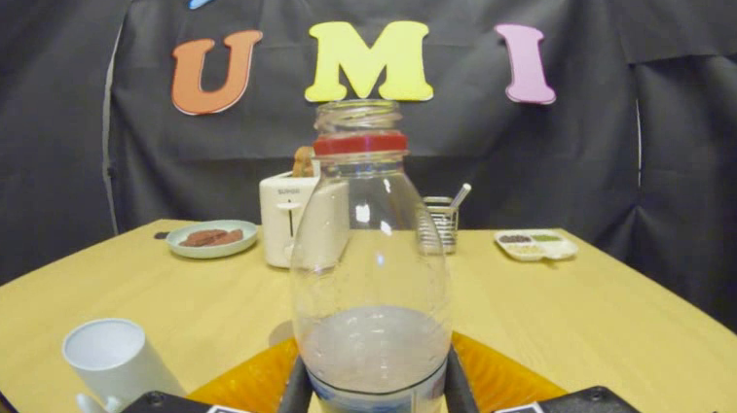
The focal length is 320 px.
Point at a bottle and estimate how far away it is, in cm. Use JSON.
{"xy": [367, 253], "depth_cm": 9.7}
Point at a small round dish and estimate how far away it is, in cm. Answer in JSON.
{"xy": [211, 251], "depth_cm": 54.0}
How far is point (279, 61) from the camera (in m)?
0.789
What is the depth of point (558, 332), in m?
0.312
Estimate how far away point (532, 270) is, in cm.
48.6
